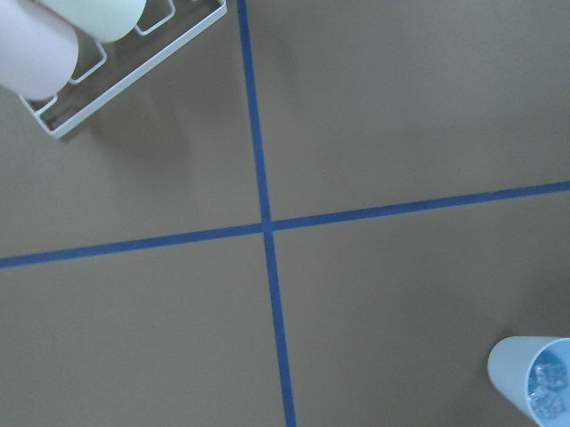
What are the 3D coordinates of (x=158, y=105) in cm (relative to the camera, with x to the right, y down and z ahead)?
(-13.3, -11.6, 43.5)

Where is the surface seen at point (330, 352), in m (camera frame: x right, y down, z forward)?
(0.044, 0.133, 0.401)

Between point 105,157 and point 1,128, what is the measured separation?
0.12 metres

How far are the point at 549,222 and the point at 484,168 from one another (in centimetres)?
8.5

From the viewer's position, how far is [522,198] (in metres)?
0.43

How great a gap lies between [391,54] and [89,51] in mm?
323

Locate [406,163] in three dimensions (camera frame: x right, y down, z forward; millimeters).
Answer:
(126, -55, 430)

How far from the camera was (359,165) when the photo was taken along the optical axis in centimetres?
42.9

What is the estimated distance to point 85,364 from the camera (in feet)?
1.30

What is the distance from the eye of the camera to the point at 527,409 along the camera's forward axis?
33.8 centimetres

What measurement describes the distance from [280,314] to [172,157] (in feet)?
0.64

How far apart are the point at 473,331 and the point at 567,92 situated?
0.28 m

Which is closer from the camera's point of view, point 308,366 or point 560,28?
point 308,366

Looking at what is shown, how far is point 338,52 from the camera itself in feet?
1.47

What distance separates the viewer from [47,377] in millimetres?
395

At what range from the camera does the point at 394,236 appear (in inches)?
16.49

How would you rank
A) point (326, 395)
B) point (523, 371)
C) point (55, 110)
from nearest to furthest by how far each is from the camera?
point (523, 371), point (326, 395), point (55, 110)

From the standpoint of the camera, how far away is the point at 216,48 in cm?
44.5

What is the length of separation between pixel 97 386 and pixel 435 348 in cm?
32.7

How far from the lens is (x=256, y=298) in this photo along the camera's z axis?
0.41 meters

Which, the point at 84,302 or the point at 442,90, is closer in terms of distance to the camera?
the point at 84,302

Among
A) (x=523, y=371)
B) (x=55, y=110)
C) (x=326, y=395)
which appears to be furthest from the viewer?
(x=55, y=110)
